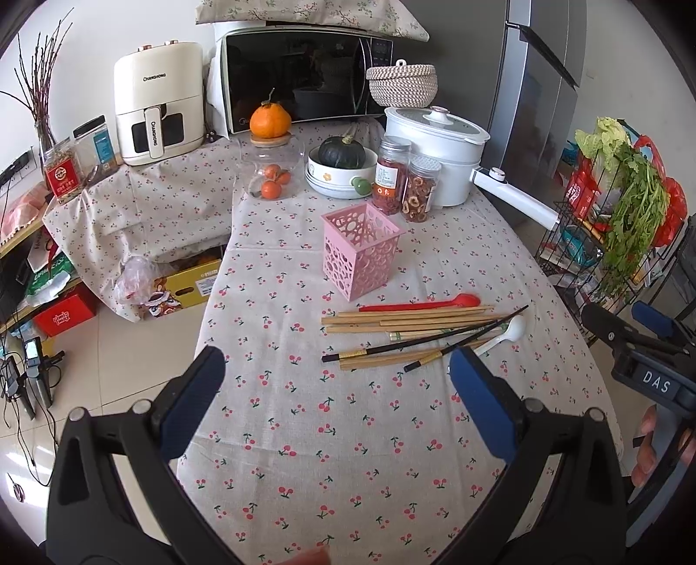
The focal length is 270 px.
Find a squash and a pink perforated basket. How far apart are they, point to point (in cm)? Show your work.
Squash: at (269, 122), depth: about 42.7 cm
Pink perforated basket: at (351, 248), depth: about 28.9 cm
Difference in the image plane: about 28.7 cm
Depth difference = 42.7 - 28.9 = 13.8 cm
Distance = sqrt(difference in the image plane^2 + depth difference^2) = sqrt(28.7^2 + 13.8^2) = 31.8 cm
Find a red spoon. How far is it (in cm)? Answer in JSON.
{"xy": [467, 300], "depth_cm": 35.5}
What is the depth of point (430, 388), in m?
0.271
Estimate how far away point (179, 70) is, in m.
0.381
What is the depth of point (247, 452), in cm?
21.1
